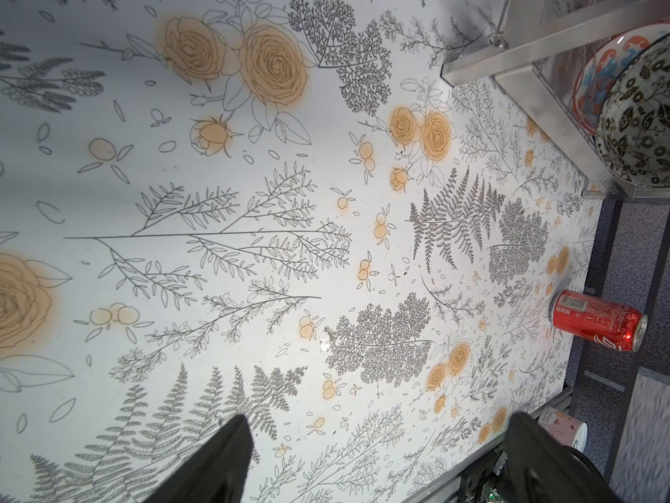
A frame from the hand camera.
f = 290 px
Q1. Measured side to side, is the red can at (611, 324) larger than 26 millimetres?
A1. yes

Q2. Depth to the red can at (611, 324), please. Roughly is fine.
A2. 43 centimetres

